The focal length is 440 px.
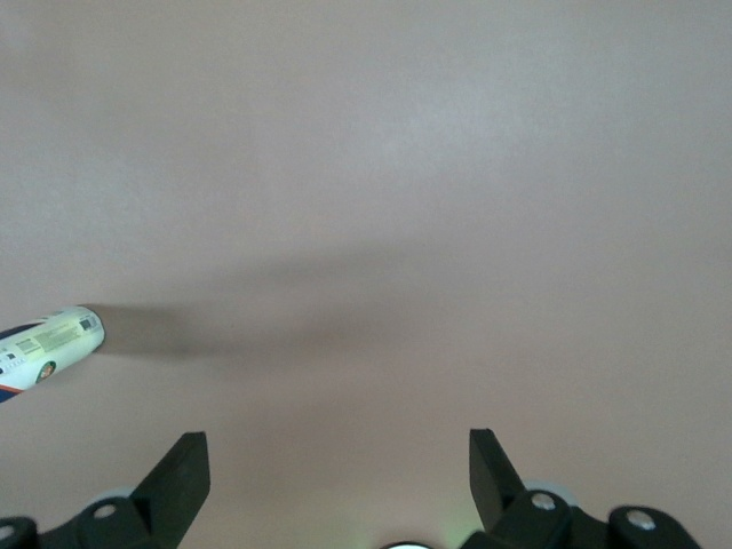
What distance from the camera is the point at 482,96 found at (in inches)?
21.41

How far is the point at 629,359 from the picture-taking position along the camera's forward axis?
1.991 feet

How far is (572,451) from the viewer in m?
0.639

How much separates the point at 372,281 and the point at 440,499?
0.351 meters

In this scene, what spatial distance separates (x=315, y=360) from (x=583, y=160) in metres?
0.442

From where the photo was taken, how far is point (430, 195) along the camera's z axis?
57.1cm

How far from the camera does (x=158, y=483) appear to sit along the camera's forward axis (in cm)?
12.2

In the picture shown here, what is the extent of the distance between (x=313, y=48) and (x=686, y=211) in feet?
1.688

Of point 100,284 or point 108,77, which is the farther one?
point 100,284

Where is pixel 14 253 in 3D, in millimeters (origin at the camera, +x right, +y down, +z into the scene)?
(-491, -32, 608)

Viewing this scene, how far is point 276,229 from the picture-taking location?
0.588 meters

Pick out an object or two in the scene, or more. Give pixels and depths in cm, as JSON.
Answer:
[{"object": "can", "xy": [52, 342], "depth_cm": 52.8}]

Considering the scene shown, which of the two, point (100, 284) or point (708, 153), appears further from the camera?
point (100, 284)

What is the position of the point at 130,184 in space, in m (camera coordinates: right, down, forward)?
(-0.315, -0.122, 0.583)

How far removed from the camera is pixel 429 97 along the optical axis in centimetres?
54.6

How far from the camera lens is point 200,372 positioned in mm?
635

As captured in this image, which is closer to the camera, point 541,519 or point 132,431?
point 541,519

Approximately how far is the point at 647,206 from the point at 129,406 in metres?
0.771
